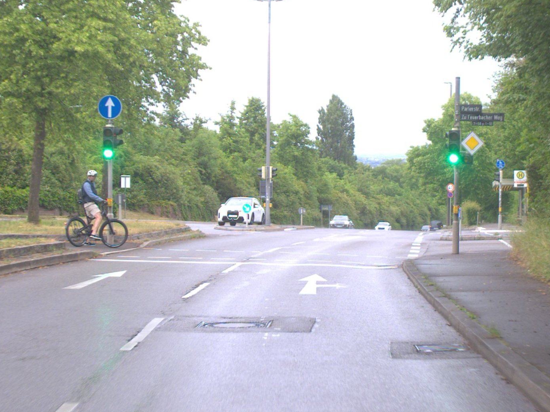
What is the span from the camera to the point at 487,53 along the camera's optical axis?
30.2 metres

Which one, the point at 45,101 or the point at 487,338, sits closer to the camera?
the point at 487,338

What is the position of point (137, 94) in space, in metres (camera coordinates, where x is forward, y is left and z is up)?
(36.56, 3.70, 2.96)

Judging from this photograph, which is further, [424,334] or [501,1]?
[501,1]

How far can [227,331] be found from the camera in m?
14.1

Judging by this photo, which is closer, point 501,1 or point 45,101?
point 501,1

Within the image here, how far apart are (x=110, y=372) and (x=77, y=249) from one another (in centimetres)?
1770

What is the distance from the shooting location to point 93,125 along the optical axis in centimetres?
3816

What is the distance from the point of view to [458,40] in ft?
98.1

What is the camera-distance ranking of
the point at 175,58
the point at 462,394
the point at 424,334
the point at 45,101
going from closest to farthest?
the point at 462,394 < the point at 424,334 < the point at 45,101 < the point at 175,58

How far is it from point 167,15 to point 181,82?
220 centimetres

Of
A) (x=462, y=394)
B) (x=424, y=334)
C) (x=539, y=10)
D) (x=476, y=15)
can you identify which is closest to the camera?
(x=462, y=394)

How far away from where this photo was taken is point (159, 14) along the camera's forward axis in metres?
43.2

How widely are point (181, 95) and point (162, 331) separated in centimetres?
2851

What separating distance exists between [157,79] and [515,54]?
680 inches

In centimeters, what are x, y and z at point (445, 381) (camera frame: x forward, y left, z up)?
(1065, -133, -136)

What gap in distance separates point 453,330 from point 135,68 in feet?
73.1

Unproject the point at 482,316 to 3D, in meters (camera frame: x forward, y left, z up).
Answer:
(14.34, -2.17, -1.15)

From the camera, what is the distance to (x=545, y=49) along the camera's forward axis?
2509 cm

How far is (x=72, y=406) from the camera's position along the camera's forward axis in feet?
29.7

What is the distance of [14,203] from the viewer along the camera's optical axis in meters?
75.3

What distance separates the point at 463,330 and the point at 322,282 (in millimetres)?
7788

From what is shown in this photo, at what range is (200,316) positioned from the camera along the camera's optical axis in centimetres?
1597
